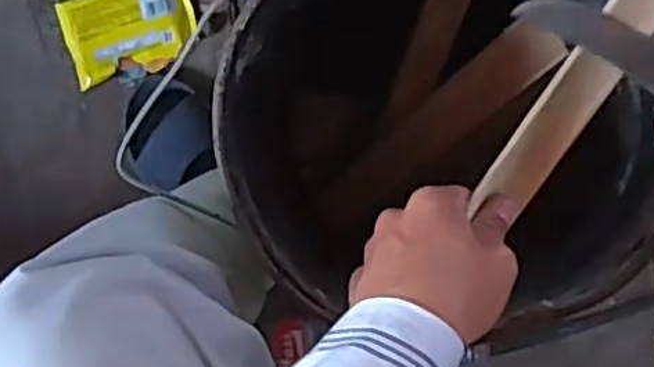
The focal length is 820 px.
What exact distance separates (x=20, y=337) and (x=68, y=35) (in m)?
0.559

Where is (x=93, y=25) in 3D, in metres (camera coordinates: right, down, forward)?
(-0.256, -0.173, 0.890)

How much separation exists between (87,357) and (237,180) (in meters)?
0.170

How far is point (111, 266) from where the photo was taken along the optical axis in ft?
1.422

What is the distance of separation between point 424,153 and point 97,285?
1.192 feet

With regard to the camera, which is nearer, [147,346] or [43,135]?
[147,346]

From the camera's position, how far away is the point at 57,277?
41.8 centimetres

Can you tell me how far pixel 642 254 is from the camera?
51.8cm

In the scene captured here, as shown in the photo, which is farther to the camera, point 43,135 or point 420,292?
point 43,135

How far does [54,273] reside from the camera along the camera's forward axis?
1.379 feet

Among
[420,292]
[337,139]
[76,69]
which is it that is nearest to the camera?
[420,292]

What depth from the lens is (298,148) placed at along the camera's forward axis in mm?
832

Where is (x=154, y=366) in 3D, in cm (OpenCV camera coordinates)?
(-8.8, 9.3, 41.2)

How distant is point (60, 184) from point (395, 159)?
405mm

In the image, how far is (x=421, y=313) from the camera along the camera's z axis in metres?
0.382

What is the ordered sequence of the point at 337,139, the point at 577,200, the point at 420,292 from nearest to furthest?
the point at 420,292
the point at 577,200
the point at 337,139

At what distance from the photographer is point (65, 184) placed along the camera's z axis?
911 mm

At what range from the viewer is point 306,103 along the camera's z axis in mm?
820

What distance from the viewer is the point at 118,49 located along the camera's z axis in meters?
0.888

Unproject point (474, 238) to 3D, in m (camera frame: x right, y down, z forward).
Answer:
(0.074, 0.028, 0.414)

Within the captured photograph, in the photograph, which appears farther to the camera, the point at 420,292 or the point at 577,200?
the point at 577,200

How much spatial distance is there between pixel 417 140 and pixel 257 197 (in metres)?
0.192

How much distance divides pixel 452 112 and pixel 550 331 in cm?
32.1
